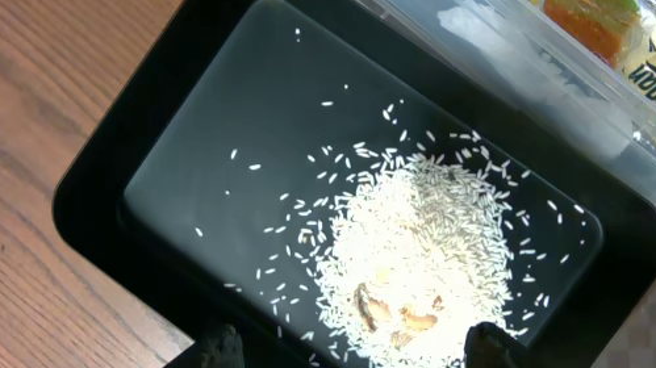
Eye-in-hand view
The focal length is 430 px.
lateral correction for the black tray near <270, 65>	left
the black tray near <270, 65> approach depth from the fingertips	191 mm
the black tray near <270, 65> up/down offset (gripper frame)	up 30 mm
